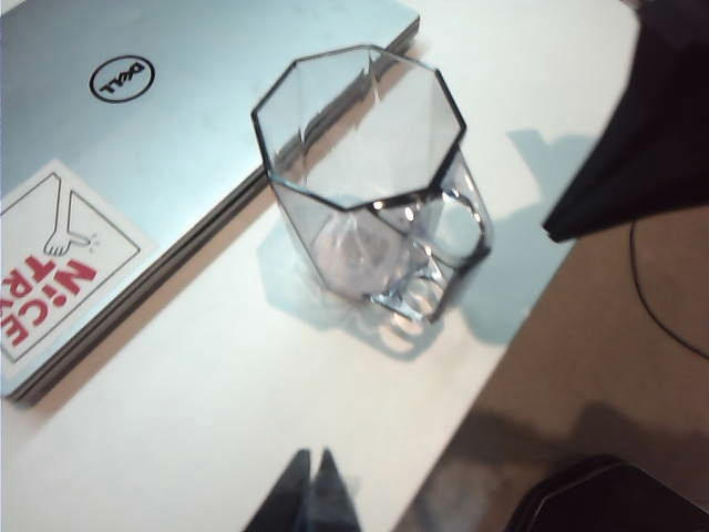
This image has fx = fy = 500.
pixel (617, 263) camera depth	105 cm
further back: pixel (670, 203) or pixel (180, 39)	pixel (180, 39)
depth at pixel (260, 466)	23 cm
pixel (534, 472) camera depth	89 cm
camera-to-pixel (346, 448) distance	23 cm
